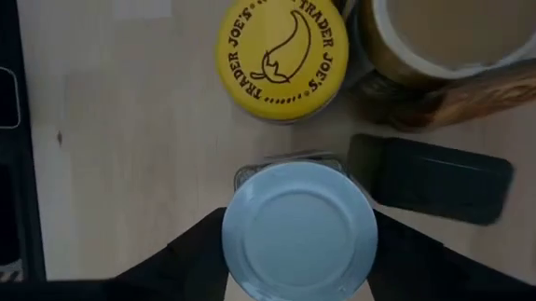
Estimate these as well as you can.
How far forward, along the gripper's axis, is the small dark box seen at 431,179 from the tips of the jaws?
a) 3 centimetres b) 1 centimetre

a

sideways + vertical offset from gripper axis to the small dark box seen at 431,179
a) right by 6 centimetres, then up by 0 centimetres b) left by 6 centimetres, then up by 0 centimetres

a

